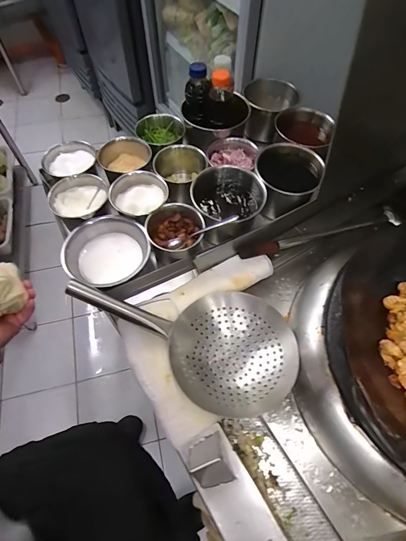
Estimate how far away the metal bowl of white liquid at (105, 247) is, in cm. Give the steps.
Opposite edges: (60, 252), (151, 252)
Actual span ≈ 19.3 cm
Apparent span = 151 − 60 = 91 px
Focal length ≈ 320 px
Depth = focal length × actual span ÷ apparent span = 320 × 19.3 ÷ 91 = 67.9 cm
